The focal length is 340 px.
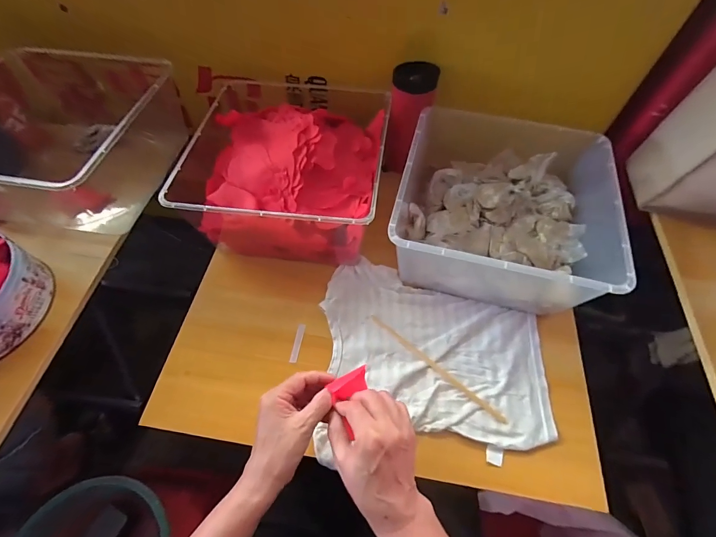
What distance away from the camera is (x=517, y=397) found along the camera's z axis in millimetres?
471

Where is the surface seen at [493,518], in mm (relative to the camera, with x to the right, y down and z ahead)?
(274, 507, 697)

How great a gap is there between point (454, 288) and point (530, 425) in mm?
208

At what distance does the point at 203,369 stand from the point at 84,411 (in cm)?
54.5

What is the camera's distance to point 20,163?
67.5 centimetres

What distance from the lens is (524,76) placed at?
77.4 centimetres

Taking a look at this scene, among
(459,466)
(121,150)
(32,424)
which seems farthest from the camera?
(121,150)

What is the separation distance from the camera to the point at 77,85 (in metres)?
0.77

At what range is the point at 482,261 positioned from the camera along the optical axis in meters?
0.42

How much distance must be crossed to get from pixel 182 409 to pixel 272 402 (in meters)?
0.24

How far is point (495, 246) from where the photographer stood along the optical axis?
529 millimetres

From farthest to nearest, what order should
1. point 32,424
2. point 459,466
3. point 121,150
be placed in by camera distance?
point 121,150, point 32,424, point 459,466

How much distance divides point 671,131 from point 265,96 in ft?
2.31

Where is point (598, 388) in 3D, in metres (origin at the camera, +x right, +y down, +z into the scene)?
(0.736, 0.365, 1.048)

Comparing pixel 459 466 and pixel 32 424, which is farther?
pixel 32 424

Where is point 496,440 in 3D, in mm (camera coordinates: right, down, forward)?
(179, 222, 443)

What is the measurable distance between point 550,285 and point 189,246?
3.158ft

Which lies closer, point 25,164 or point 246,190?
point 246,190

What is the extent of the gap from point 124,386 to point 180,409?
22.64 inches

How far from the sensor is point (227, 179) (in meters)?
0.57

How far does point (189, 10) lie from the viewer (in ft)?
2.56

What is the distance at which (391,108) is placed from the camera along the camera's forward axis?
0.59m

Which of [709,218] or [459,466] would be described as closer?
[459,466]
